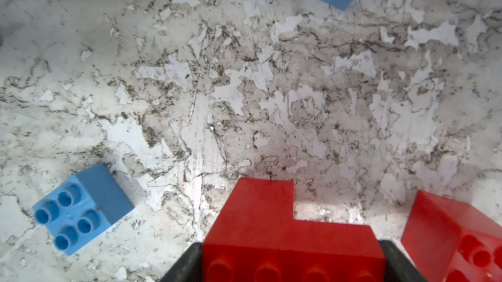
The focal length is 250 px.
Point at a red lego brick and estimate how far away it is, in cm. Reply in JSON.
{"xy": [294, 276], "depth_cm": 7.9}
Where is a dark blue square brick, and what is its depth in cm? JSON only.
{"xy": [87, 205], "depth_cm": 12.8}
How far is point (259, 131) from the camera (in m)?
0.138
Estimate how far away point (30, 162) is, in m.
0.147
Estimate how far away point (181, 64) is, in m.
0.136
